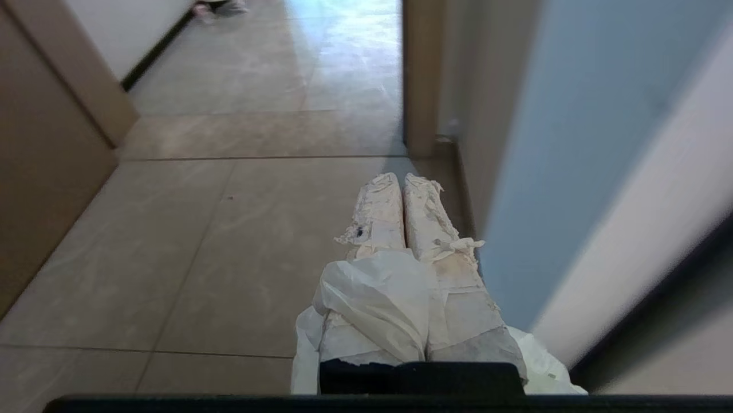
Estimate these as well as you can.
<question>How far back from the lens is pixel (118, 137)?</question>
<answer>About 4.2 ft from the camera.</answer>
<question>Tell me: pixel (85, 192) or pixel (188, 109), which is nearer the camera?</question>
<answer>Pixel (85, 192), by the look of it.</answer>
<question>How far does pixel (346, 43) sit from pixel (133, 165)?</question>
<answer>Somewhere around 3.4 ft.</answer>
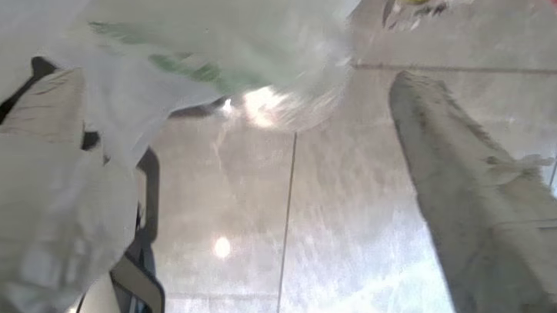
<question>How far back from the lens is pixel (148, 243)?</question>
<answer>About 2.6 ft from the camera.</answer>
<question>How far does pixel (370, 144) sit from pixel (551, 150)?</question>
<answer>Somewhere around 0.9 ft.</answer>
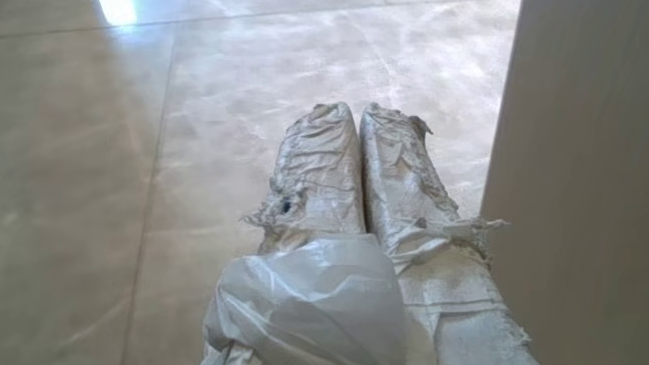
<question>How far back from the lens is pixel (110, 12)?</question>
<answer>About 4.3 ft from the camera.</answer>
<question>How far does pixel (6, 281) sit from pixel (440, 144)?</question>
<answer>Somewhere around 2.2 ft.</answer>
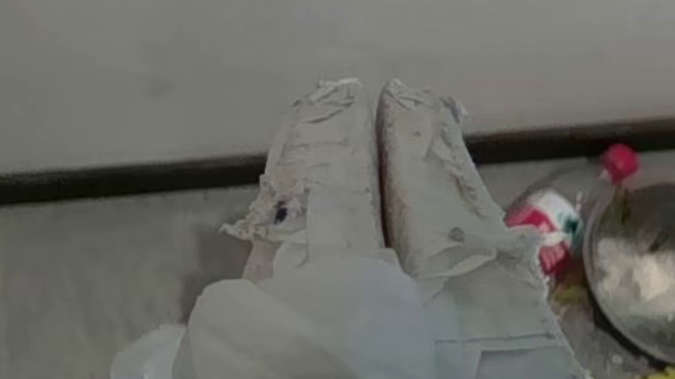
<question>How far back from the lens is pixel (554, 207)?</question>
<answer>About 2.4 ft from the camera.</answer>
<question>How far does pixel (554, 207) sit from pixel (673, 177)?</question>
<answer>Somewhere around 0.5 ft.</answer>
